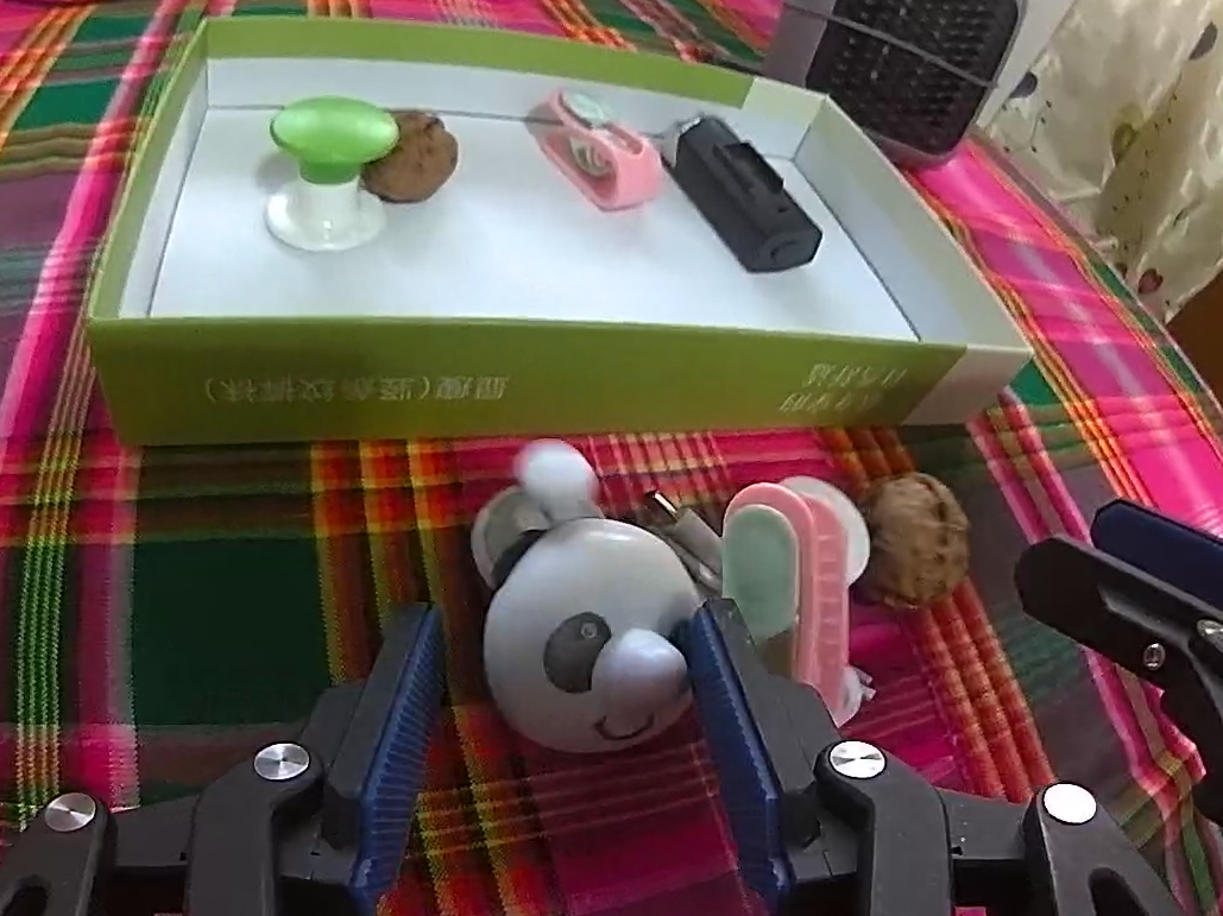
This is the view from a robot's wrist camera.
Q: Can you estimate how wide the grey panda-faced ball toy at pixel <588, 604> actually is? No need to be exact.
A: About 3cm
Q: length the grey panda-faced ball toy at pixel <588, 604> please
No need to be exact.
A: About 5cm
Q: Depth comparison between the grey fan heater at pixel <899, 19> and the green lid at pixel <331, 138>: which is farther?
A: The grey fan heater
Q: How far would I have to move to get from the grey panda-faced ball toy at pixel <588, 604> to the grey fan heater at pixel <899, 19> in a straight line? No need to be exact.
A: About 31cm
